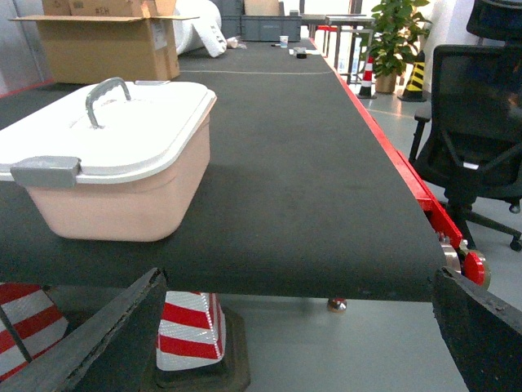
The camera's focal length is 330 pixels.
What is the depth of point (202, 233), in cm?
49.2
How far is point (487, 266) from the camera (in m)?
0.440
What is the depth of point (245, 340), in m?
1.213
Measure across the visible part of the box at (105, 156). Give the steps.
Physical span ≈ 22.7 cm
Edge pixels: (101, 240), (110, 79)
Apparent span = √((110 - 101)² + (240 - 79)²) = 161 px
